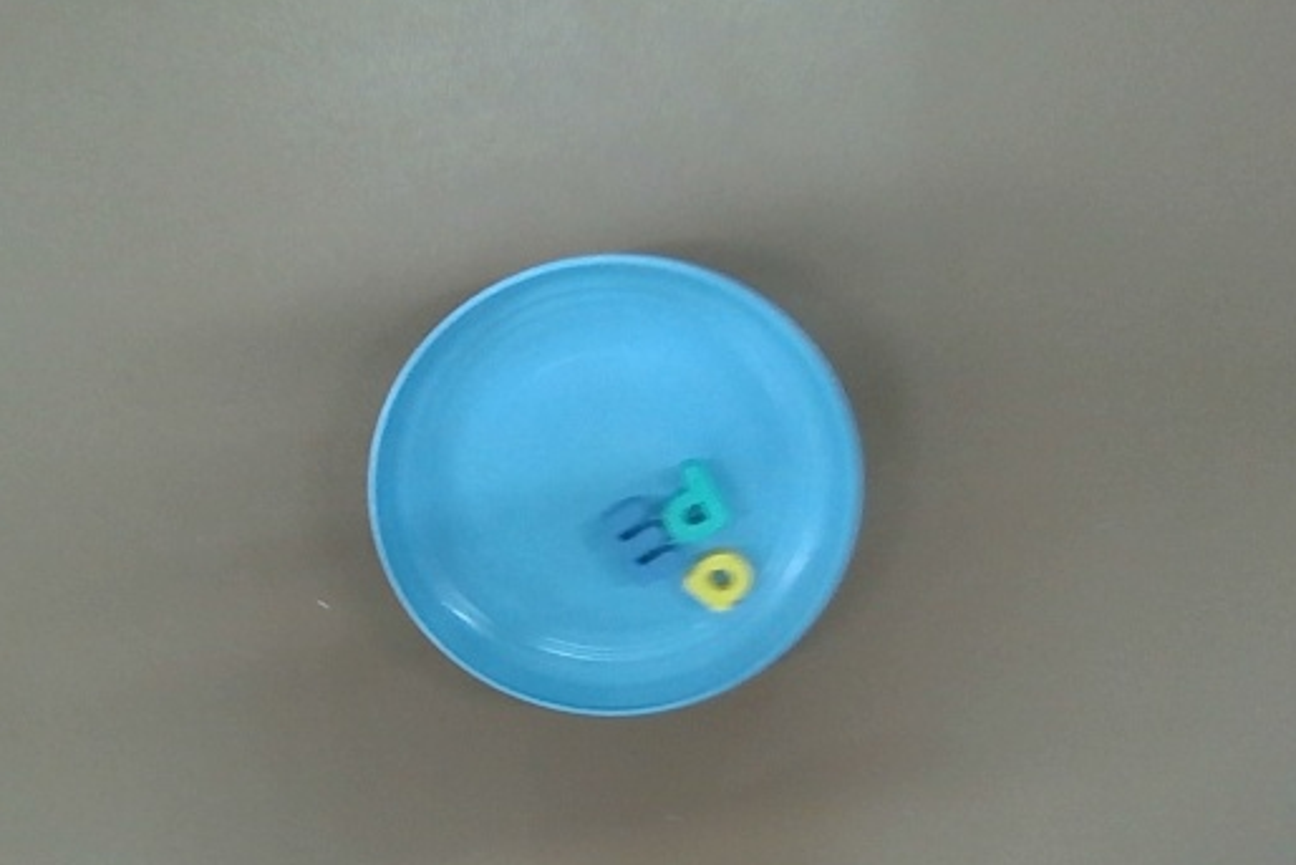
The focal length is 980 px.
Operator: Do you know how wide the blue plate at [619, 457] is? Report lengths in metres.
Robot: That'd be about 0.197 metres.
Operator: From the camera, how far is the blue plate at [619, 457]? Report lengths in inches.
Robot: Depth: 16.0 inches.
